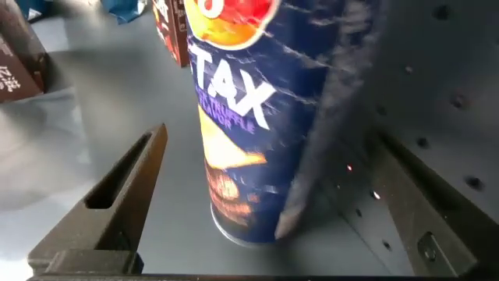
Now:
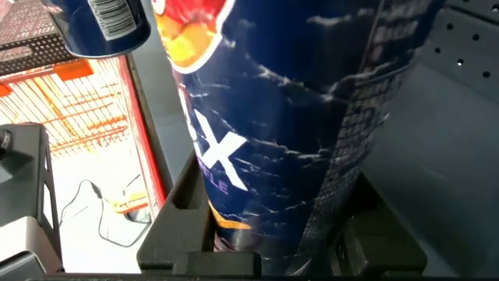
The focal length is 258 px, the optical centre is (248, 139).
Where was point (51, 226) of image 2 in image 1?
out of view
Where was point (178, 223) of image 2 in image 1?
on the gripper
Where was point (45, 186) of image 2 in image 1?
out of view
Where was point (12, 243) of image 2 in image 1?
out of view
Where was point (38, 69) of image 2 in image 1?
out of view
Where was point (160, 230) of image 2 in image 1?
on the gripper
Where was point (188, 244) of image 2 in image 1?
on the gripper
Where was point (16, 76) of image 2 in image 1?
out of view
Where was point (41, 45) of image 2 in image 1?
out of view
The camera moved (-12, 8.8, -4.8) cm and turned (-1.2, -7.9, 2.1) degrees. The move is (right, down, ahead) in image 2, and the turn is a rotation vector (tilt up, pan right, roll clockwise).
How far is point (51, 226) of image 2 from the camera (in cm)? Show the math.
Match in image 1: out of view, so can't triangulate
Depth: about 36.8 cm
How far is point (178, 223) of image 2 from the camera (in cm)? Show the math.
Match in image 1: it moves with the camera, so can't triangulate
Depth: about 7.8 cm
